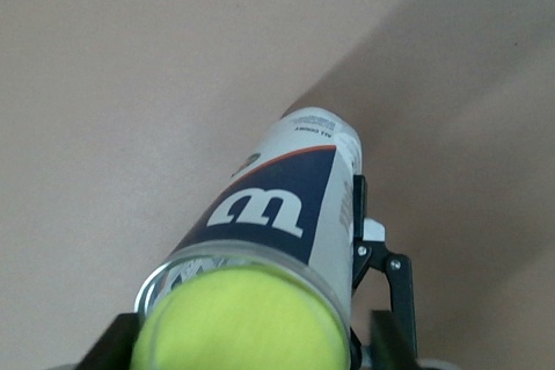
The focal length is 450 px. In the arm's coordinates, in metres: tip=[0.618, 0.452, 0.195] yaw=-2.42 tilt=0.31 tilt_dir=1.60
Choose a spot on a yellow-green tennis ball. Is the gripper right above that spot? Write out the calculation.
Yellow-green tennis ball: at (242, 356)
Where the gripper would land: (320, 150)
Error right in the image: about 0.008 m, after correcting for the viewing angle (in raw pixels, the point is left of the landing spot)
Error up in the image: about 0.024 m, after correcting for the viewing angle (in raw pixels, the point is below the landing spot)
Image right, in the arm's axes = (cos(yaw), sin(yaw)) = (cos(-2.42), sin(-2.42)) = (-0.751, -0.661)
Image up, in the arm's axes = (-sin(yaw), cos(yaw)) = (0.661, -0.751)
Move = error right * image right + error up * image up = 0.008 * (-0.751, -0.661) + 0.024 * (0.661, -0.751) = (0.010, -0.023) m
New position = tip + move = (0.618, 0.452) + (0.010, -0.023) = (0.628, 0.429) m
Distance to move = sqrt(0.010^2 + (-0.023)^2) = 0.025 m
Lined up (within 0.02 m)? 0.025 >= 0.02, so no
